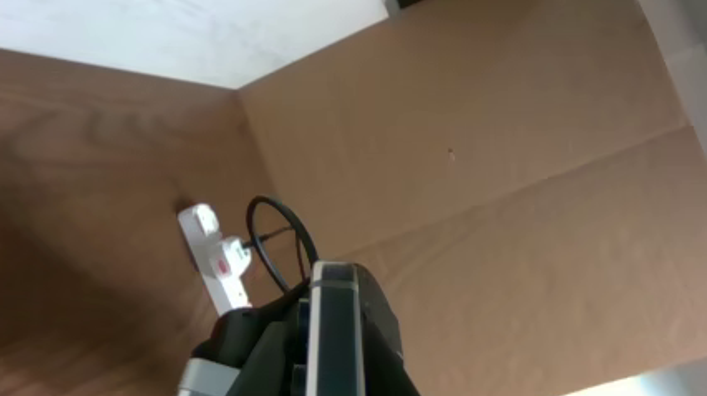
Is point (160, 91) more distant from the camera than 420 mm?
Yep
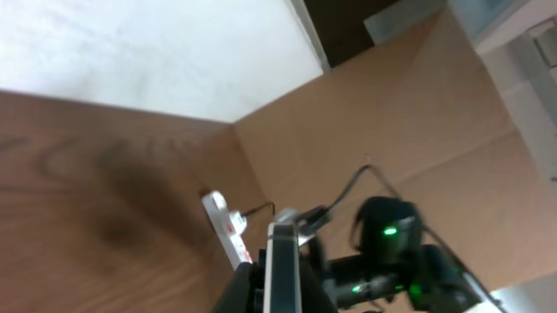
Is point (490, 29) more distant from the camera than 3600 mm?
Nope
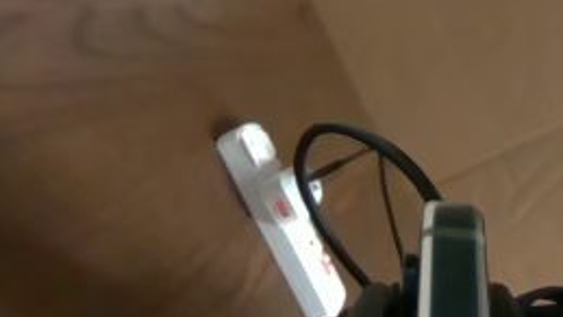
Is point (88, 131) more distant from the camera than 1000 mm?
Nope
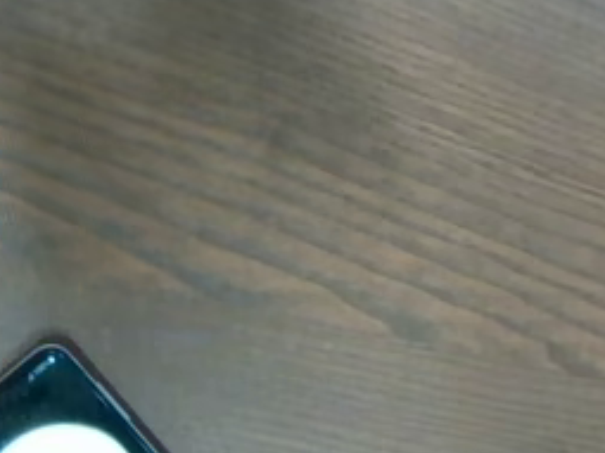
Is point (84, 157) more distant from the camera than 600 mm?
Nope
